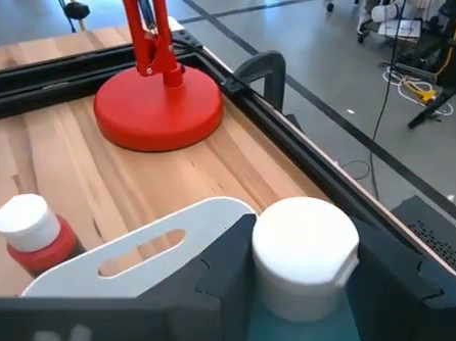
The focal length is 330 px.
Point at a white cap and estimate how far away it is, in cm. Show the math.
Location: (306, 245)
Opposite edges: (306, 197), (306, 322)
Apparent size = 322 − 197 = 125 px
Real size ≈ 3.3 cm
Depth = focal length × real size / apparent size = 330 × 3.3 / 125 = 8.7 cm
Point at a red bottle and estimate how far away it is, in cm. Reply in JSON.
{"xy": [30, 235], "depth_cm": 18.0}
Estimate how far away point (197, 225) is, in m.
0.22
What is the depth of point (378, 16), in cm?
239.9
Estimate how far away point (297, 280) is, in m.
0.08
